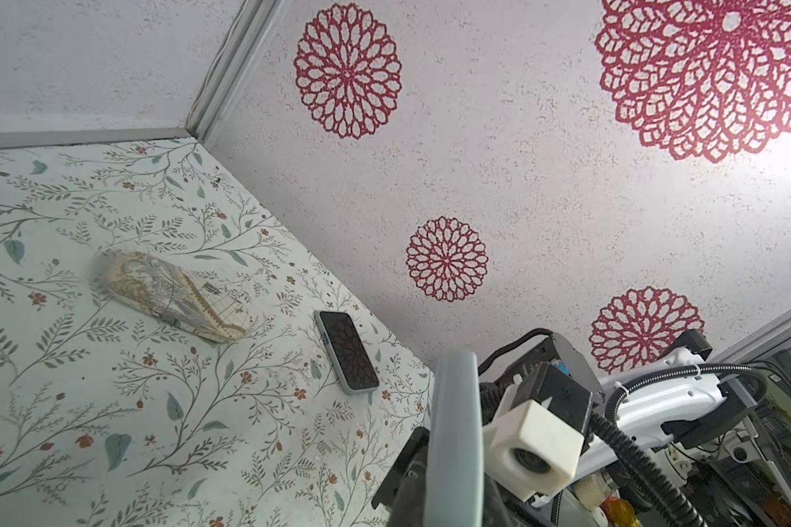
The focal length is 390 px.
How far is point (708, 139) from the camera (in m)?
0.634
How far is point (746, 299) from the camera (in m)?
0.708
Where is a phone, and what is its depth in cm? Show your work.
Pixel: (337, 329)
Edges: (330, 311), (364, 393)
Apparent size = √((364 - 330)² + (393 - 311)²) = 89 px
True size ≈ 14.4 cm
Distance from the camera = focal length × true size / apparent size = 390 × 14.4 / 89 = 63.1 cm
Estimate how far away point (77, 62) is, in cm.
50.9
